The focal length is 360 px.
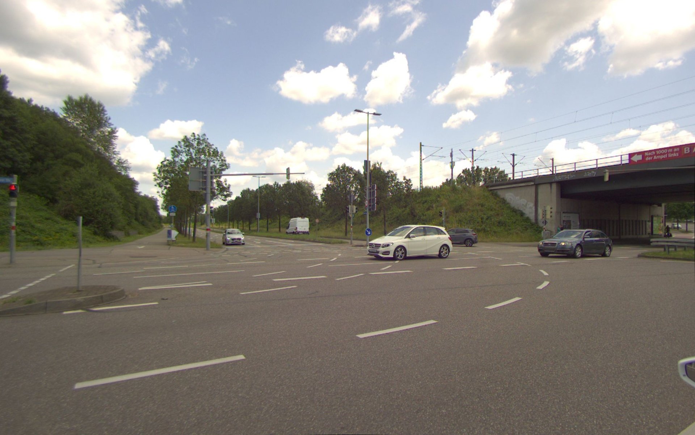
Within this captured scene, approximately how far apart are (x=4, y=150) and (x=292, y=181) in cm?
4608

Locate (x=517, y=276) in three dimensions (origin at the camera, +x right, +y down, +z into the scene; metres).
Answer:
(4.80, 1.54, 10.25)

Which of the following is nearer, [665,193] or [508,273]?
[508,273]

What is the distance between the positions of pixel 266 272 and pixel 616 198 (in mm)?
55578

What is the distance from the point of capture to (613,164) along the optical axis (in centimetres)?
3333

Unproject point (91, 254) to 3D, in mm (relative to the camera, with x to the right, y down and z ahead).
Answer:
(-12911, 1644, 17767)

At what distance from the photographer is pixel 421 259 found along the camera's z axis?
15.4 meters

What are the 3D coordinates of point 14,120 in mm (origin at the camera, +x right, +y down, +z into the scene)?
(-30401, -8685, 32291)

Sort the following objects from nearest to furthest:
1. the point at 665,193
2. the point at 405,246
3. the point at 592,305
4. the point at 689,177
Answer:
the point at 592,305 → the point at 405,246 → the point at 689,177 → the point at 665,193

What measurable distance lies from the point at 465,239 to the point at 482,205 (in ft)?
47.2

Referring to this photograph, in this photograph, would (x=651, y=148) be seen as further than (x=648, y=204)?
No

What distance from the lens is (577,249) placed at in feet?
58.2

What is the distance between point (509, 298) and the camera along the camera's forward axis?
23.1 feet

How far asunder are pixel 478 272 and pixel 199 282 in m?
7.74

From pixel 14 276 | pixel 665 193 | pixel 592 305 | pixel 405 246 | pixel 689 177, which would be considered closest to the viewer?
pixel 592 305

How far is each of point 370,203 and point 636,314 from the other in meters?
22.5

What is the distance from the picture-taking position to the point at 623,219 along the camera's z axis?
4812 cm

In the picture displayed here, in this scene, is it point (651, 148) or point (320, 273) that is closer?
point (320, 273)

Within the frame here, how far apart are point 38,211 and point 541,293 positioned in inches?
1418

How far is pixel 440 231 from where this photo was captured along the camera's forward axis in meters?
17.4

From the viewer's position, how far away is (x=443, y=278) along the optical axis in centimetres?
938

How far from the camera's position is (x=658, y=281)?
9511mm

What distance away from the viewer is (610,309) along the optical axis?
20.8ft
